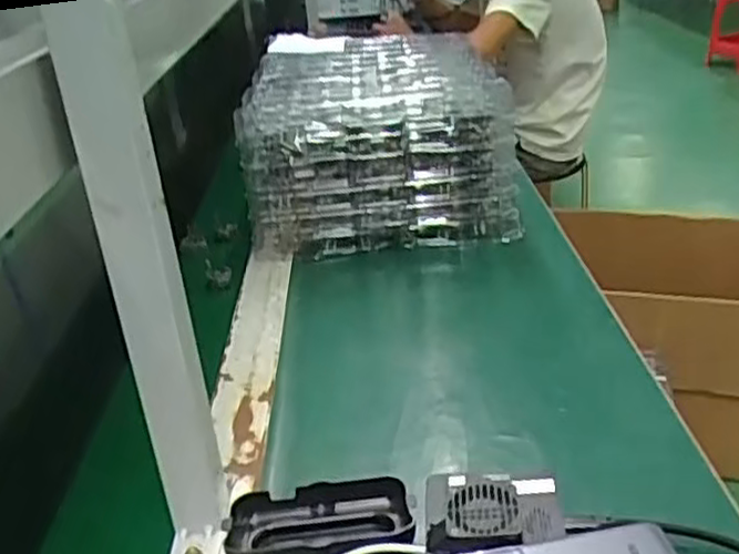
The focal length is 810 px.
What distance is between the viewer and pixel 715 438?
1513mm

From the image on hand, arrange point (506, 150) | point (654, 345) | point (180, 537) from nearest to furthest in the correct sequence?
point (180, 537) < point (506, 150) < point (654, 345)

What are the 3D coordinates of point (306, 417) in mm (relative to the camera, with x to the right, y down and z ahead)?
(-47, 105, 608)

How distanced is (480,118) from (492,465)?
0.39 meters

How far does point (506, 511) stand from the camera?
43.9 cm

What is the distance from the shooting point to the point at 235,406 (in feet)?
2.07

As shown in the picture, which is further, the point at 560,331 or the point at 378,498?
the point at 560,331

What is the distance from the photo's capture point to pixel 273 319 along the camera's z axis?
2.427 feet

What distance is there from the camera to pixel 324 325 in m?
0.74

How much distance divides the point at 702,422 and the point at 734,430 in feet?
0.21

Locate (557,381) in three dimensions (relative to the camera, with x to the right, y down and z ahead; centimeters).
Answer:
(14.1, 7.8, 60.1)

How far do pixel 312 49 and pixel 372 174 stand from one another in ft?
1.08

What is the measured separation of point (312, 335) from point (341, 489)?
0.23m

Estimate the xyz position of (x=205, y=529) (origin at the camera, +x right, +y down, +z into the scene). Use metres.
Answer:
(-0.101, 0.156, 0.501)

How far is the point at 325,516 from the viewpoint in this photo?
501 mm

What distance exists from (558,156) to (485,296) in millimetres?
1200

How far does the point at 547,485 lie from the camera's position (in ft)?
1.54

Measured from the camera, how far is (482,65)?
893 millimetres

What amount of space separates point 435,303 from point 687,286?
144.8 cm

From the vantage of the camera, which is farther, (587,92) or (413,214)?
(587,92)

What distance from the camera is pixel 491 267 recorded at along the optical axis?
0.83 m

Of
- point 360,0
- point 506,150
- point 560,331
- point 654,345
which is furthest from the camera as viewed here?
point 360,0

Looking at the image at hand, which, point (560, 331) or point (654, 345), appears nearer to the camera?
point (560, 331)
